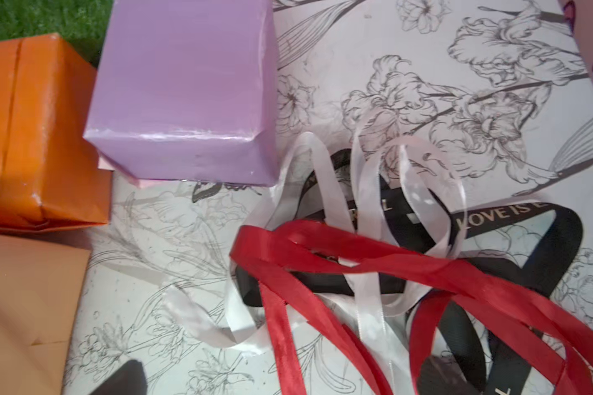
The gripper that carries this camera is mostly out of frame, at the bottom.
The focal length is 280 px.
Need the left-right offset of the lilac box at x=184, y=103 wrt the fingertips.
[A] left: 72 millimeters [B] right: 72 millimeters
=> [A]
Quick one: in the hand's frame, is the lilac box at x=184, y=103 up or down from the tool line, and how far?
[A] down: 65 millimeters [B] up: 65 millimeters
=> [B]
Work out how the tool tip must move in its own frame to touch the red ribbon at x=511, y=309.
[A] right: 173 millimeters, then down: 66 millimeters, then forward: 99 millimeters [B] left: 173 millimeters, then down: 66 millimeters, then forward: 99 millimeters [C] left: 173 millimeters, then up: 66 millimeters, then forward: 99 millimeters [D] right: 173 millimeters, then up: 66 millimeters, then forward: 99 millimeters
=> [A]
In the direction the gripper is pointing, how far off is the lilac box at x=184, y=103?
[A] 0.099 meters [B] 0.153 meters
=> [B]
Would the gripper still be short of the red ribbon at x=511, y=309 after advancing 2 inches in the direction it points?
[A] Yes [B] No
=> [A]
